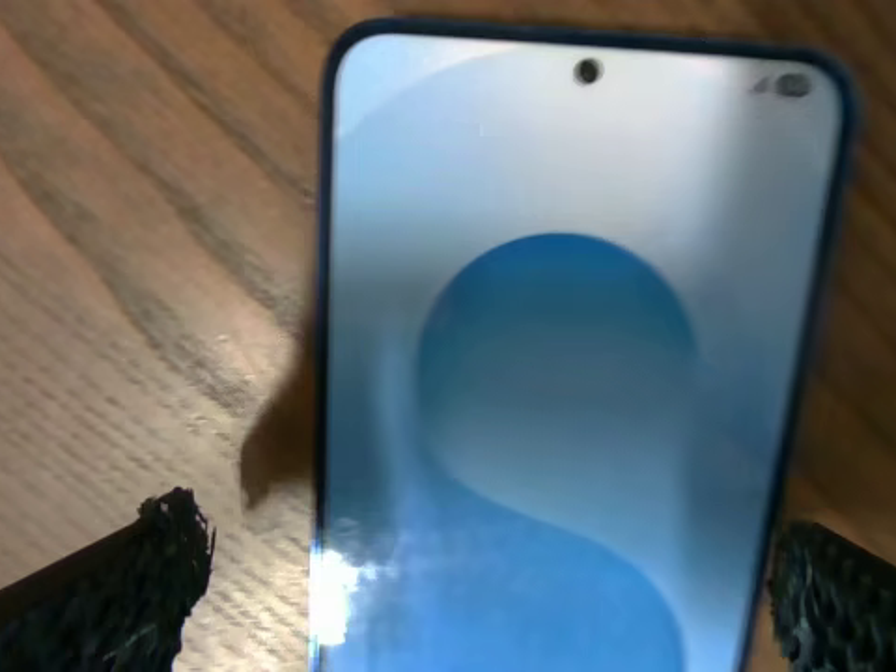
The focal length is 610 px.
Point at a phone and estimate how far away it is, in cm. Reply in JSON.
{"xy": [581, 178], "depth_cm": 9.2}
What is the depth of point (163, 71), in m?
0.094
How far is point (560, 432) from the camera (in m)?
0.099
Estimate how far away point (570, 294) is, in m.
0.095
